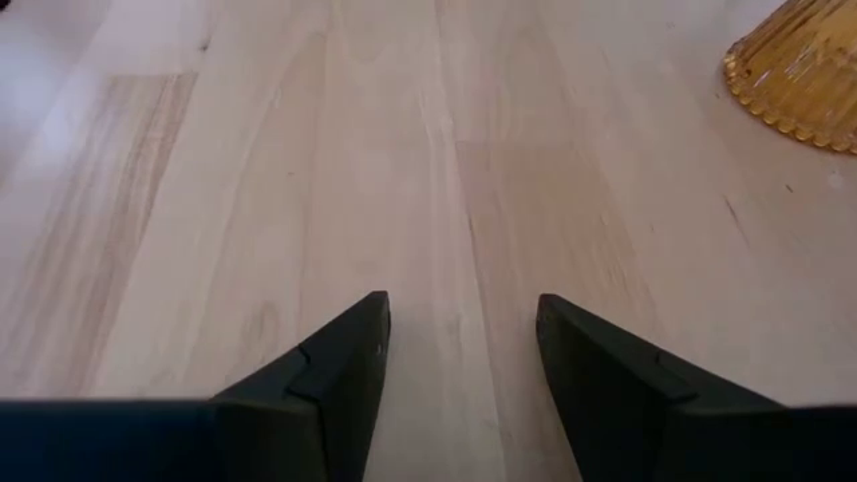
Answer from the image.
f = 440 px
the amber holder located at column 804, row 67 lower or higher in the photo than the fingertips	Higher
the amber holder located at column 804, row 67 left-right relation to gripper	Right
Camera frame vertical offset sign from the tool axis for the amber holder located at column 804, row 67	Up
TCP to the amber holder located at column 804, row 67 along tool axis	7 centimetres
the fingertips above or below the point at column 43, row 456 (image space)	Above
